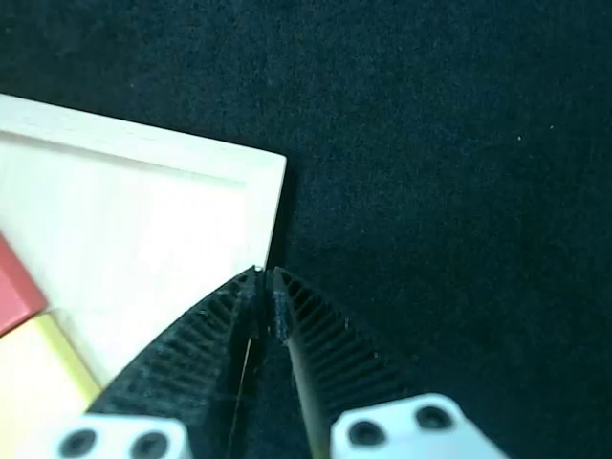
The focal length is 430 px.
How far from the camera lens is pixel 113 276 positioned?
137mm

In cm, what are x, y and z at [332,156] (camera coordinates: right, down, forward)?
(1.0, -2.1, 13.7)

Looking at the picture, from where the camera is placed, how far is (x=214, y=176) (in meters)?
0.135

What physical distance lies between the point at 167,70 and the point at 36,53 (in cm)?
4.0

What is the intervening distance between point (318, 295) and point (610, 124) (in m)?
0.110

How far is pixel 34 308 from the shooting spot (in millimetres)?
134

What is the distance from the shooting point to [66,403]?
0.435 ft

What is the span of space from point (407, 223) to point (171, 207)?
75 mm

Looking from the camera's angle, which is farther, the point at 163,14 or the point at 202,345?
the point at 163,14

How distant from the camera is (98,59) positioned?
0.440ft

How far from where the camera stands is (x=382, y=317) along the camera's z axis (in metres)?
0.140

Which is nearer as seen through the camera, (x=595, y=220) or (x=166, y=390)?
(x=166, y=390)

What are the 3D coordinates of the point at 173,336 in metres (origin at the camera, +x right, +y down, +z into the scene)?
(-0.029, 0.026, 0.100)

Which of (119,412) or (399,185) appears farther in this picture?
(399,185)

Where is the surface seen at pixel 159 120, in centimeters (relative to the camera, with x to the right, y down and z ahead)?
(-4.4, -3.2, 13.5)

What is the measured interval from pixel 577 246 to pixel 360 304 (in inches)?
2.85

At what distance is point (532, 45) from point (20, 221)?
0.559 feet

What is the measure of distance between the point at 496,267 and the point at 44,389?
14.6 cm

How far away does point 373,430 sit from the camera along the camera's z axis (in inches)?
3.01

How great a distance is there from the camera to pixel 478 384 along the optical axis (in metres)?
0.142

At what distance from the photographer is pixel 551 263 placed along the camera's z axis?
0.462ft
